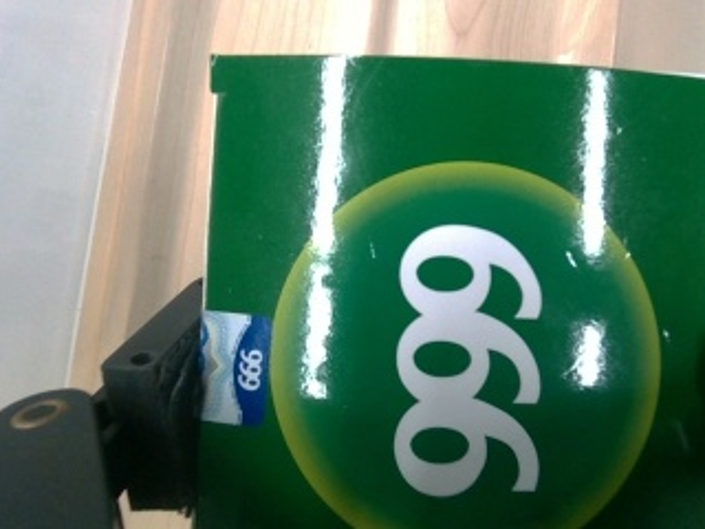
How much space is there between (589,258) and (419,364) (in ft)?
0.096

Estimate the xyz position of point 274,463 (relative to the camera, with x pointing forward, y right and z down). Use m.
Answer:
(0.072, -0.011, 0.030)

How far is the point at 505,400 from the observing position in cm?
6.8

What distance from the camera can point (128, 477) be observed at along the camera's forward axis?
0.236 ft

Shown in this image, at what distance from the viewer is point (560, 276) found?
0.068 meters

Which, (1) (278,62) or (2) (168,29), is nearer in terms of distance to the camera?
(1) (278,62)

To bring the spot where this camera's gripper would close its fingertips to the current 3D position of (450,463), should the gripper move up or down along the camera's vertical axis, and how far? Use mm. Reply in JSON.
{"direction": "down", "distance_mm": 22}

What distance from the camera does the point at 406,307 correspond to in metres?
0.070

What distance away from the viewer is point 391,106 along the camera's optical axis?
0.071 m

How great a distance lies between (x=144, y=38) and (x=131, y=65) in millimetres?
13

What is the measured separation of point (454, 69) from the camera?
7.0 cm

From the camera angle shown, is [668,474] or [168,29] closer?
[668,474]

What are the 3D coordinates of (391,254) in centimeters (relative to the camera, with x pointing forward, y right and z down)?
(7.0, 0.6, -0.1)

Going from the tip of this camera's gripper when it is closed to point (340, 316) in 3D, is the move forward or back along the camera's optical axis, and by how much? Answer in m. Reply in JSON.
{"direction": "back", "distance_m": 0.041}

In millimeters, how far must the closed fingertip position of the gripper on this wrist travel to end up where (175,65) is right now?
165

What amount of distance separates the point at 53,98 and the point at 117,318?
0.101 metres

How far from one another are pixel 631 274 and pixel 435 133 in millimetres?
36

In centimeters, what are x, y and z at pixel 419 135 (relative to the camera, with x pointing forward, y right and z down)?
(7.0, 1.0, -1.9)

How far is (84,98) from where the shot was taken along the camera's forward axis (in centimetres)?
21.7

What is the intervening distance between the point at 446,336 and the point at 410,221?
1.8 centimetres

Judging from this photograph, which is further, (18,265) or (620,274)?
(18,265)

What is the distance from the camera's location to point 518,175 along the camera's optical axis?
2.70 inches

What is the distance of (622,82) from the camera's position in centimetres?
6.7

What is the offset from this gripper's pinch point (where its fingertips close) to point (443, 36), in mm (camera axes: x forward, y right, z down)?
(79, 18, -100)
